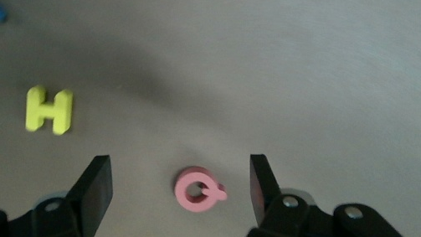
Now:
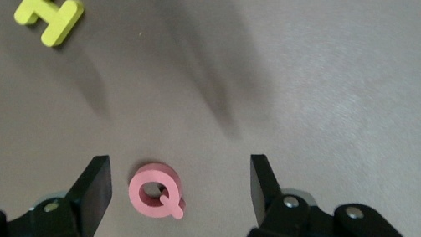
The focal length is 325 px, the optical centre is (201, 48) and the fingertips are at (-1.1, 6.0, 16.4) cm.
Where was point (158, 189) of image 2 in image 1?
[199, 187]
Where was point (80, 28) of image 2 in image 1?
[77, 107]
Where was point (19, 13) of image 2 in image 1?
[29, 123]
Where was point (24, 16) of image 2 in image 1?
[33, 123]
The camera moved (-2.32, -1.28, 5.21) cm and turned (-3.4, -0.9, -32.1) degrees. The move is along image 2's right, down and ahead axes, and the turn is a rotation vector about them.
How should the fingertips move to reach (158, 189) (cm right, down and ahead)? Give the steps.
Same point in image 1: (199, 187)
Lens distortion: small
Corrected for the turn = (199, 187) rotated by (3.4, 0.9, 32.1) degrees = (137, 145)
Parallax in y = 145 - 189 = -44 px
Pixels from centre = 145 - 48 = 97 px
Depth = (focal length * move down - pixels from centre * move ahead) / parallax = (325 * (-1.28) - 97 * 5.21) / (-44) = (-416 - 505.37) / (-44) = -921.37 / (-44) = 20.9 cm
Right of the camera = (x - centre x) * depth / focal length = (158 - 201) * 20.9 / 325 = -2.8 cm
Down from the camera = (y - centre y) * depth / focal length = (189 - 48) * 20.9 / 325 = 9.1 cm
From the fingertips = (right, down, depth) - fingertips = (-2.8, 9.1, 20.9) - (-1.1, 6.0, 16.4) = (-1.7, 3.1, 4.5) cm
Would the fingertips close on that exact spot? no
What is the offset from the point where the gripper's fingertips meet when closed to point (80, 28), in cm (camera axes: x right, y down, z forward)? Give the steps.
Same point in image 1: (77, 107)
Lens distortion: small
Corrected for the turn = (77, 107) rotated by (3.4, 0.9, 32.1) degrees = (76, 15)
Parallax in y = 15 - 28 = -13 px
Pixels from centre = 15 - 48 = -33 px
Depth = (focal length * move down - pixels from centre * move ahead) / parallax = (325 * (-1.28) - (-33) * 5.21) / (-13) = (-416 - (-171.93)) / (-13) = -244.07 / (-13) = 18.8 cm
Right of the camera = (x - centre x) * depth / focal length = (80 - 201) * 18.8 / 325 = -7.0 cm
Down from the camera = (y - centre y) * depth / focal length = (28 - 48) * 18.8 / 325 = -1.2 cm
From the fingertips = (right, down, depth) - fingertips = (-7.0, -1.2, 18.8) - (-1.1, 6.0, 16.4) = (-5.9, -7.2, 2.4) cm
Would the fingertips close on that exact spot? no
